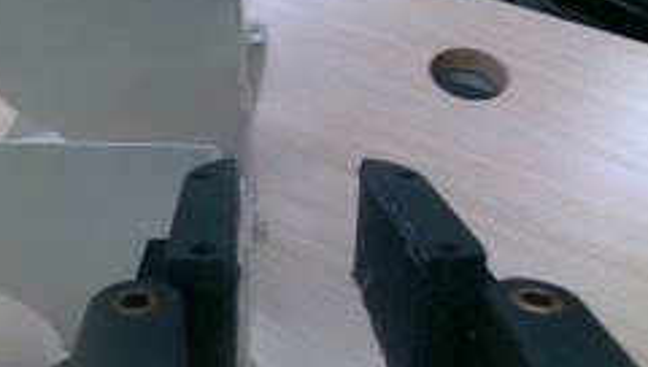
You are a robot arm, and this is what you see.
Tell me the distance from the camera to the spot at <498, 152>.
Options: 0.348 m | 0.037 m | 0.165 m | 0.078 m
0.348 m
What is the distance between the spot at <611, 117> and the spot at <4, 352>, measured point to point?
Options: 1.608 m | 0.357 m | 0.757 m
0.357 m
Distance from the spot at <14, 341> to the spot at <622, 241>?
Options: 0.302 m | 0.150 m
0.302 m
